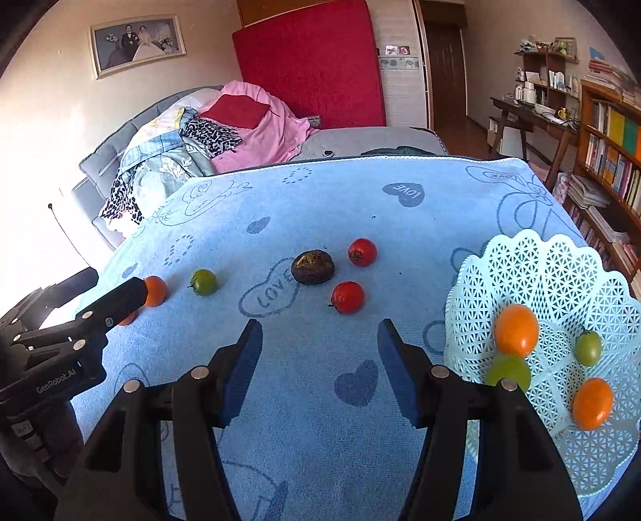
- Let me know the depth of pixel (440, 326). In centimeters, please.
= 18.0
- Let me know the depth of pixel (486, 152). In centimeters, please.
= 223.6
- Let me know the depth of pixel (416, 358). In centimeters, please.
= 8.3
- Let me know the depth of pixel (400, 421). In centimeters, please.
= 13.5
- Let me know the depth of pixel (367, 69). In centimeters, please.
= 209.7
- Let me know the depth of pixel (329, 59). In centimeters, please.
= 210.7
